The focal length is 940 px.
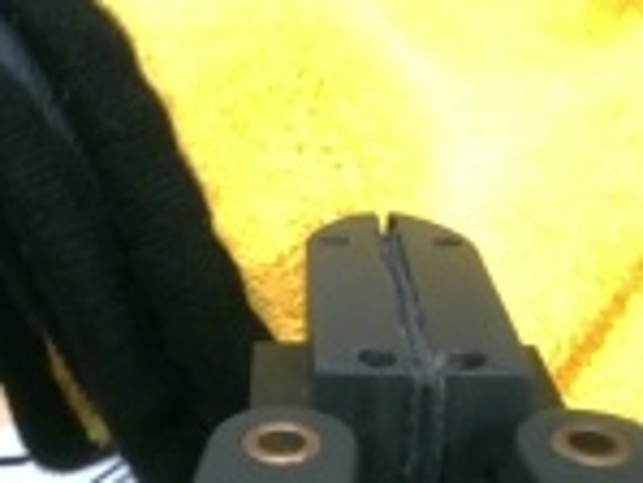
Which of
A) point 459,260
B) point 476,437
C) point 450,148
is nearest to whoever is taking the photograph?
point 476,437

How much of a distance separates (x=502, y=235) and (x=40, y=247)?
6.4 centimetres

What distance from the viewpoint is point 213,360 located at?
12.0 cm

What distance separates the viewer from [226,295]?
0.12 meters

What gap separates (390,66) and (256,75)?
22 mm

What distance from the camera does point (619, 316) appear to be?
0.14m

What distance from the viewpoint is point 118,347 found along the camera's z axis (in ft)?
0.38

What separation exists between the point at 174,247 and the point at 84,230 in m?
0.01

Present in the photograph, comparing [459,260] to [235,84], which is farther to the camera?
[235,84]

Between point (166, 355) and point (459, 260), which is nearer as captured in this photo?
point (459, 260)

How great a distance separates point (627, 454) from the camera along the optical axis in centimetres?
6.8

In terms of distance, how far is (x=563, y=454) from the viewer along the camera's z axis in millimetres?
68

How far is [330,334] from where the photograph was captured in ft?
0.27

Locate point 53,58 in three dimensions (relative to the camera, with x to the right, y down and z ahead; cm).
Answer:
(-3.3, -2.2, 11.3)

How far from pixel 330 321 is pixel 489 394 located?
0.02 metres

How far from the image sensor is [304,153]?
0.422ft

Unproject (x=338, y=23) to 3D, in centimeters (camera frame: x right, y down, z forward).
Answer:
(0.2, -3.1, 13.2)
